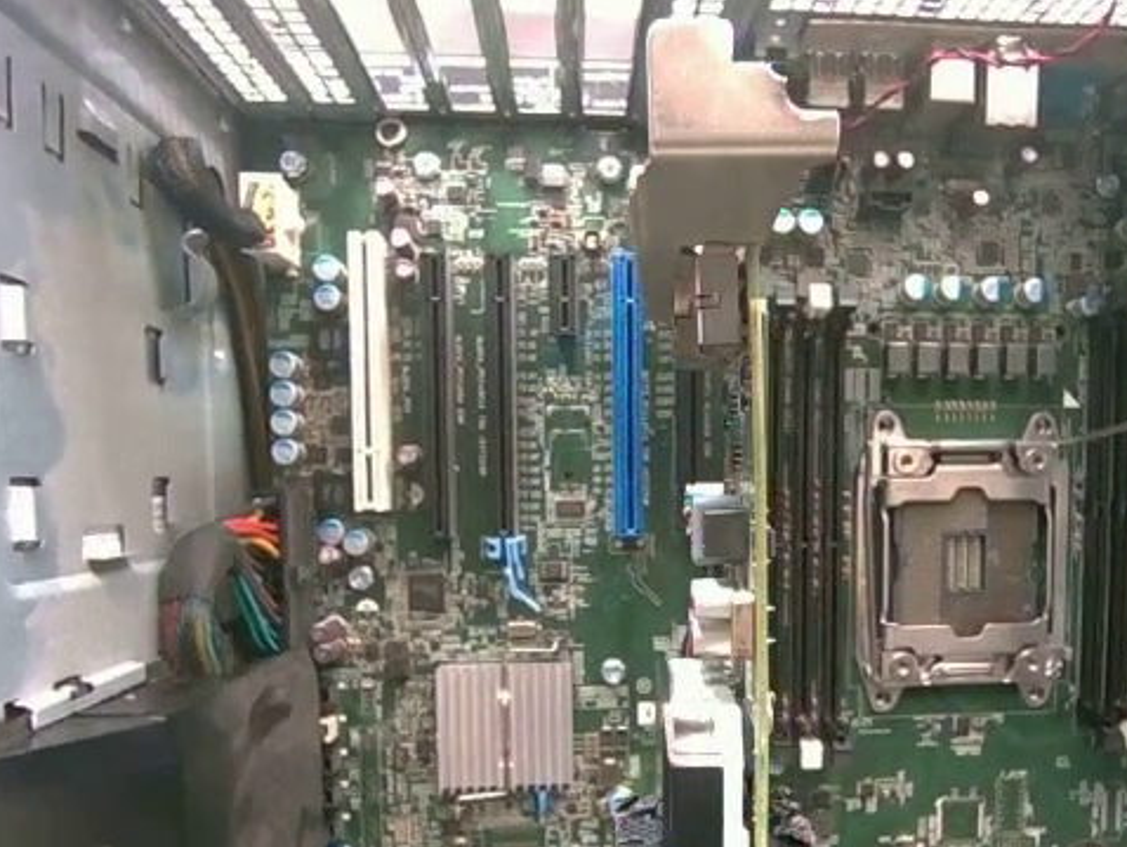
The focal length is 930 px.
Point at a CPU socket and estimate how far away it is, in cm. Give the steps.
Location: (963, 529)
Edges: (961, 442), (961, 683)
Size in pixels = 683 - 442 = 241 px
Physical size ≈ 8.3 cm
Distance from the camera = focal length · physical size / size in pixels = 930 · 8.3 / 241 = 32.0 cm
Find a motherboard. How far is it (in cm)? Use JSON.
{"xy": [529, 482], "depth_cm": 30.7}
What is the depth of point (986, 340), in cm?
31.5
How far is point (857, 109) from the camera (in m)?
0.295
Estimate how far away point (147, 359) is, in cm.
23.3
